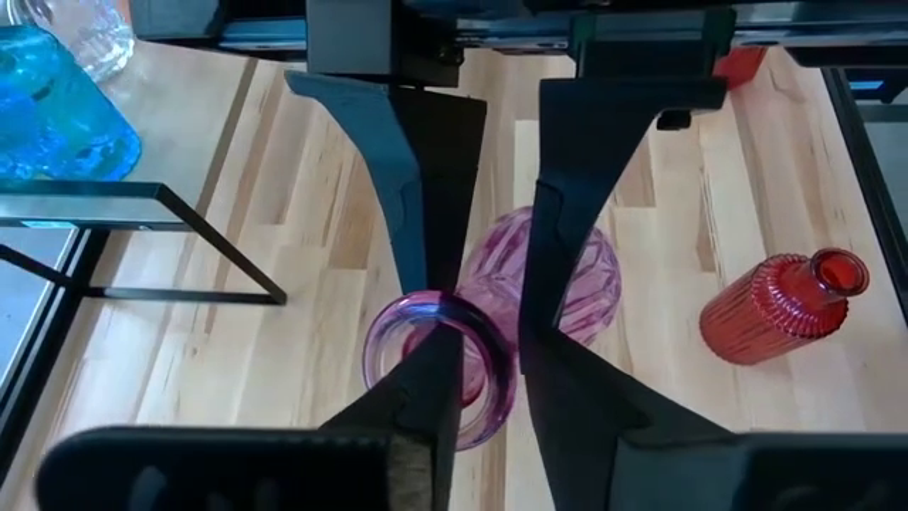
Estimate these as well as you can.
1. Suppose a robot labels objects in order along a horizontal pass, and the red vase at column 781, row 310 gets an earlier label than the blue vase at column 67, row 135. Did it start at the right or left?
right
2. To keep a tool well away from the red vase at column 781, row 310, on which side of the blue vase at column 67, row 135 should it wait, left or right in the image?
left
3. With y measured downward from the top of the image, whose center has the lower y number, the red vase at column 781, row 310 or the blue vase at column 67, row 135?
the blue vase
